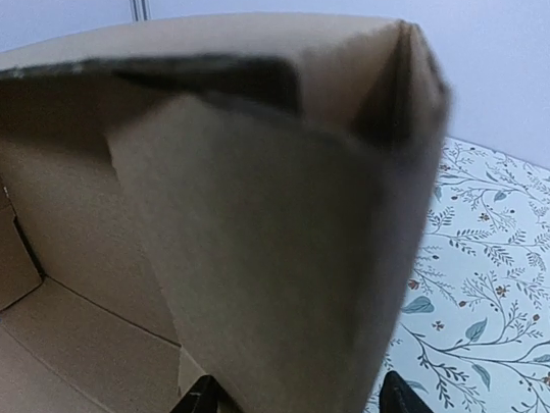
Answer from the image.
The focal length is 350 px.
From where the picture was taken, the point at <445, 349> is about 25.6 centimetres away.
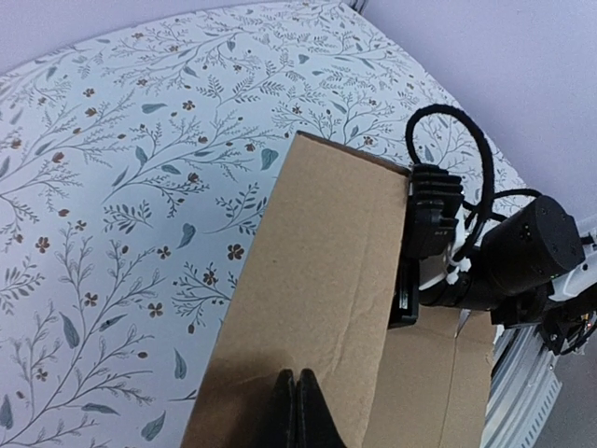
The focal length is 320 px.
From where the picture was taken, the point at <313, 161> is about 14.8 centimetres away.
